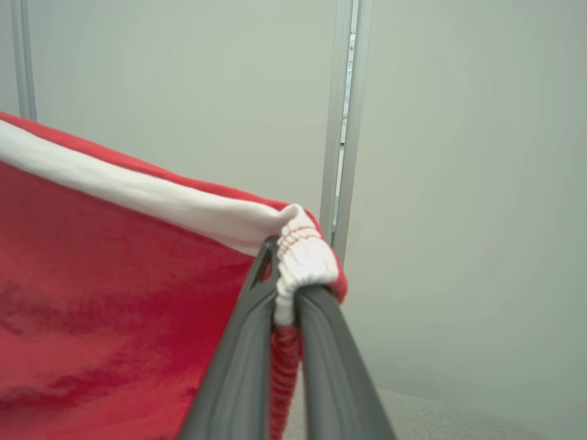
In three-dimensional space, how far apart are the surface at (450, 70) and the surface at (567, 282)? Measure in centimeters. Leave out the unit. 43.8
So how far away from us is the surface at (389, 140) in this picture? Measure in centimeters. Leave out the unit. 54.8
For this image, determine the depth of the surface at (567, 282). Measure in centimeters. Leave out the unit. 55.8
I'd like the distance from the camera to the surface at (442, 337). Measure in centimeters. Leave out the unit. 65.1
